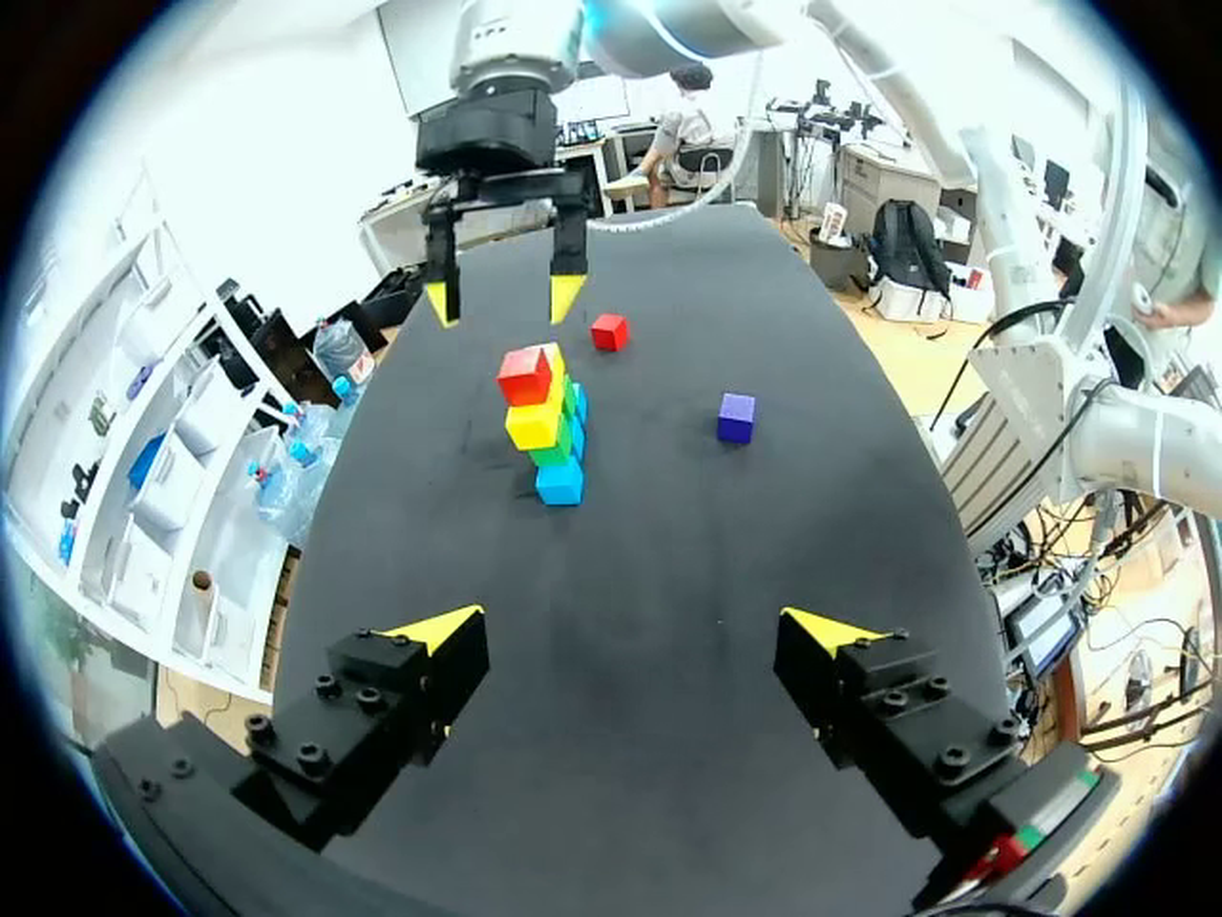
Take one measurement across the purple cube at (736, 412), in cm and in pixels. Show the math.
True size ≈ 4.2 cm
Edges: (734, 442), (738, 394)
Apparent size = √((738 - 734)² + (442 - 394)²) = 48 px
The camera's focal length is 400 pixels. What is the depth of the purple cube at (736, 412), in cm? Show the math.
Distance from the camera = focal length · true size / apparent size = 400 · 4.2 / 48 = 35.0 cm
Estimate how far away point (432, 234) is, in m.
0.242
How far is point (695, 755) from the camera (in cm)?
21.2
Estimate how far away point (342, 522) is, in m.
0.366
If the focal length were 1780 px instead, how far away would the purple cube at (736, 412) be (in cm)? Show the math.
Distance from the camera = focal length · true size / apparent size = 1780 · 4.2 / 48 = 155.8 cm
